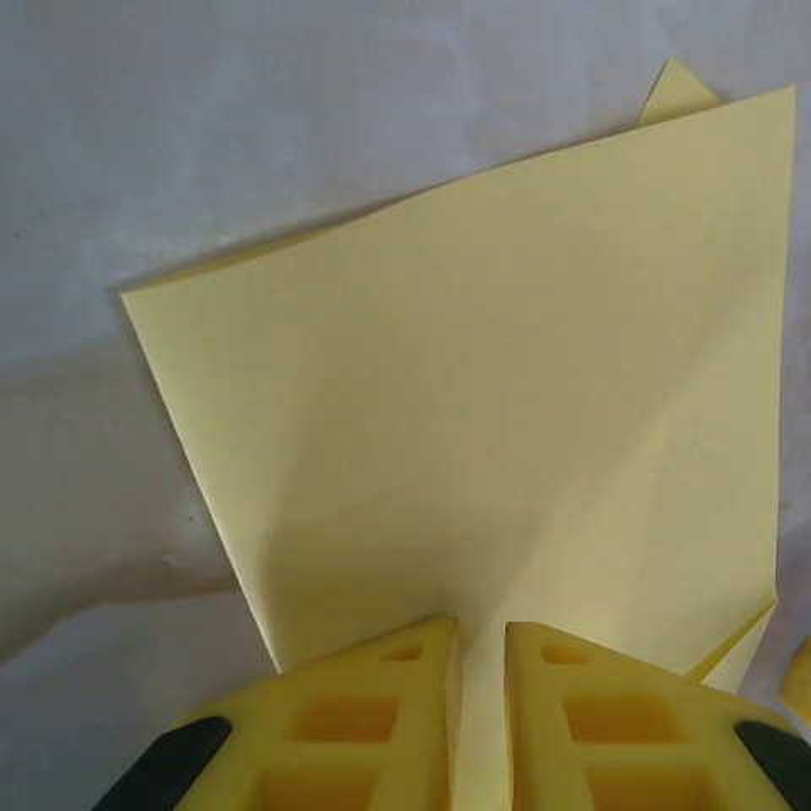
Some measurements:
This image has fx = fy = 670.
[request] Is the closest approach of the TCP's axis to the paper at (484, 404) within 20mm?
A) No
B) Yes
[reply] A
